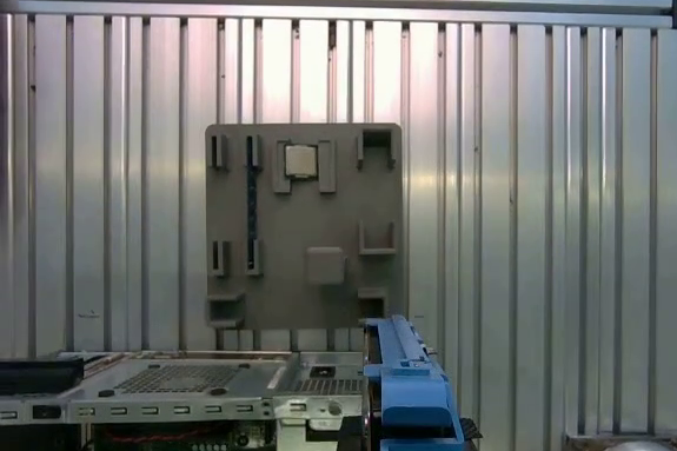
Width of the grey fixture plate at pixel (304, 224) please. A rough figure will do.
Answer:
About 20 centimeters.
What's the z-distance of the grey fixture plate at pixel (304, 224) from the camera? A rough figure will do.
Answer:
About 49 centimeters.
